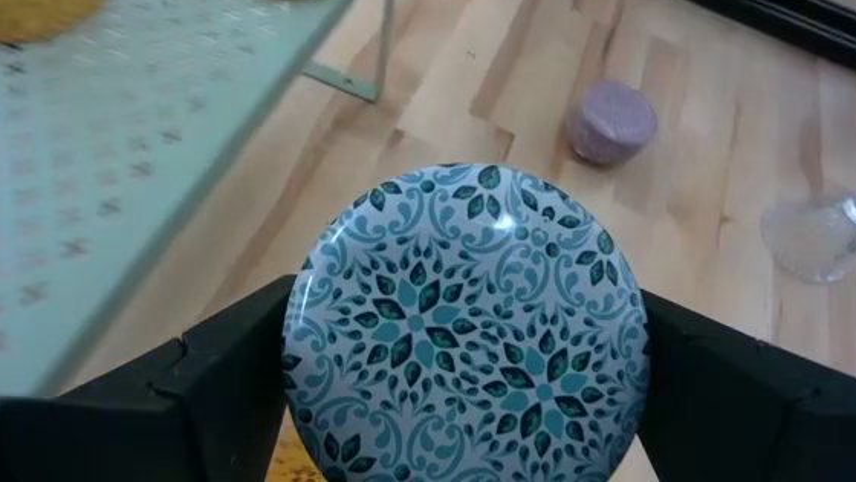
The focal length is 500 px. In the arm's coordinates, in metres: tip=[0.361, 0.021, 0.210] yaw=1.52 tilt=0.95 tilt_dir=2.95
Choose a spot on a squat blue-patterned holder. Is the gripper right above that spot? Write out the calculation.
Squat blue-patterned holder: pixel (471, 320)
Going straight down, the gripper lands at: (452, 297)
Gap right in the image ≈ -0.005 m (as if seen from straight overhead; perspective puts the point's pixel right of the landing spot)
Gap up in the image ≈ -0.016 m
Image right, in the arm's axes = (cos(yaw), sin(yaw)) = (cos(1.52), sin(1.52)) = (0.051, 0.999)
Image up, in the arm's axes = (-sin(yaw), cos(yaw)) = (-0.999, 0.051)
Move = gap right × image right + gap up × image up = -0.005 × (0.051, 0.999) + (-0.016) × (-0.999, 0.051) = (0.016, -0.006) m
Goal = tip + move = (0.361, 0.021) + (0.016, -0.006) = (0.377, 0.015) m
Length of the move = √(0.016² + (-0.006)²) = 0.017 m
Lined up (within 0.02 m)? 0.017 < 0.02, so yes
